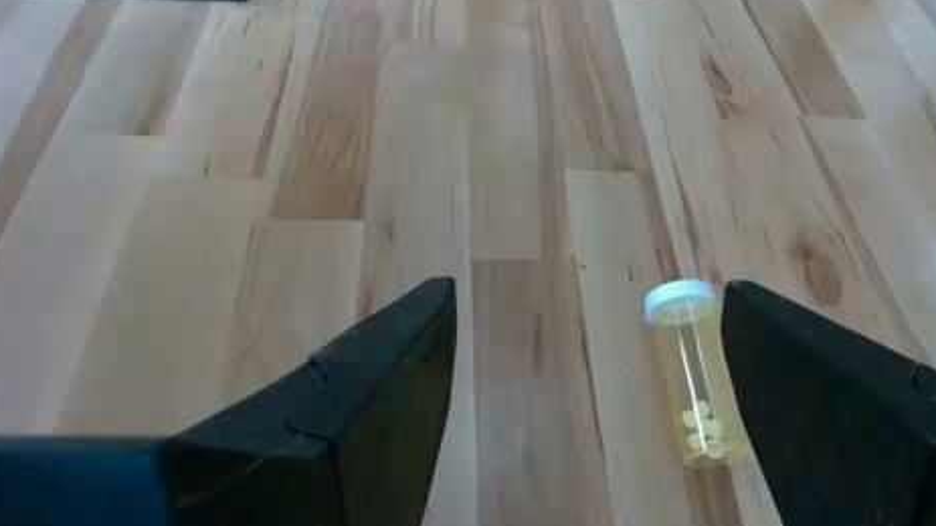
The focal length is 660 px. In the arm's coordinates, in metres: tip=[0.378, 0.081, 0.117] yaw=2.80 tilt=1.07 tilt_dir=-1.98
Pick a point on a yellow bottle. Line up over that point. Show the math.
Yellow bottle: pixel (688, 375)
Spot straight below the gripper: (528, 524)
Gap right in the picture ≈ 0.059 m
Gap up in the picture ≈ 0.055 m
Picture right, in the arm's axes = (cos(yaw), sin(yaw)) = (cos(2.80), sin(2.80)) = (-0.942, 0.335)
Picture up, in the arm's axes = (-sin(yaw), cos(yaw)) = (-0.335, -0.942)
Move = gap right × picture right + gap up × picture up = 0.059 × (-0.942, 0.335) + 0.055 × (-0.335, -0.942) = (-0.074, -0.032) m
Target = tip + move = (0.378, 0.081) + (-0.074, -0.032) = (0.304, 0.049) m
Distance to move = √((-0.074)² + (-0.032)²) = 0.081 m
Lined up before the move (within 0.02 m)? 0.081 ≥ 0.02, so no
